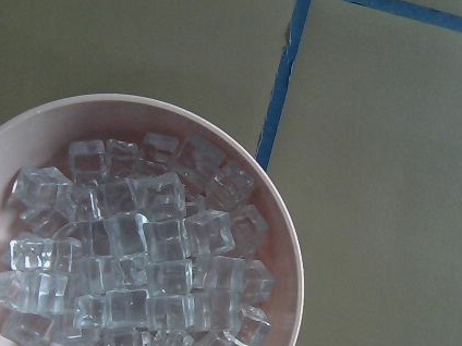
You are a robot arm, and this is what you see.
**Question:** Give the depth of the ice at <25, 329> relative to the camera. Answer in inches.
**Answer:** 12.2 inches.

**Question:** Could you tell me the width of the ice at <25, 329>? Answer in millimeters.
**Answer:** 31 millimeters.

